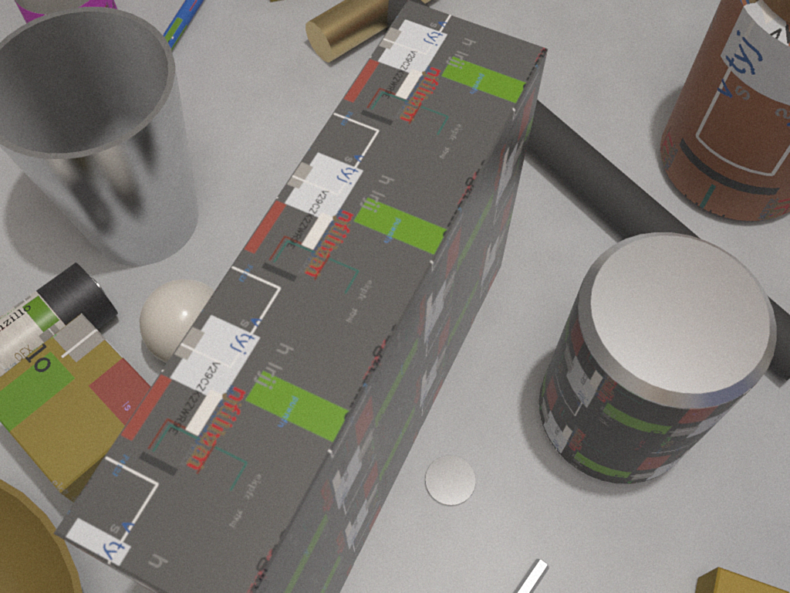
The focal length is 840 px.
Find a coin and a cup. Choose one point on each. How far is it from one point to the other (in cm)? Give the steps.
Coin: at (450, 480), depth ≈ 39.4 cm
Cup: at (92, 104), depth ≈ 42.8 cm
Offset in the image plane ≈ 25.7 cm
Depth offset = 42.8 - 39.4 = 3.4 cm
Total distance = √(offset in the image plane² + depth offset²) = √(25.7² + 3.4²) = 25.9 cm
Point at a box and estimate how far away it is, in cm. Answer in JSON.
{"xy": [70, 403], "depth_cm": 36.2}
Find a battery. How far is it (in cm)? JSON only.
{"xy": [51, 313], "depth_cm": 40.3}
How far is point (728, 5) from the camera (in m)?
0.378
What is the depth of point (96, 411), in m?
0.361
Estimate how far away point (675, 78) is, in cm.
51.1
